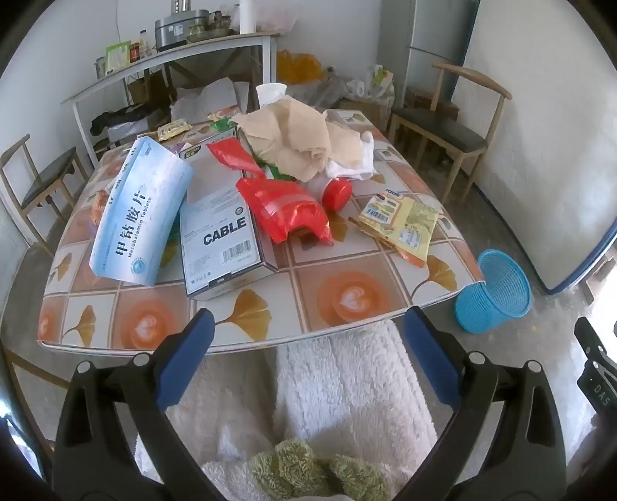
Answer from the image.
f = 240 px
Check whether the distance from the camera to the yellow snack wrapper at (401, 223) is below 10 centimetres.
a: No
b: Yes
a: No
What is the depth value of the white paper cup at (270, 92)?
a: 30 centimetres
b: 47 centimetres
b: 47 centimetres
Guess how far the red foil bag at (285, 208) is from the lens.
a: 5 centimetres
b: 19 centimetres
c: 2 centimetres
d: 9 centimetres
b: 19 centimetres
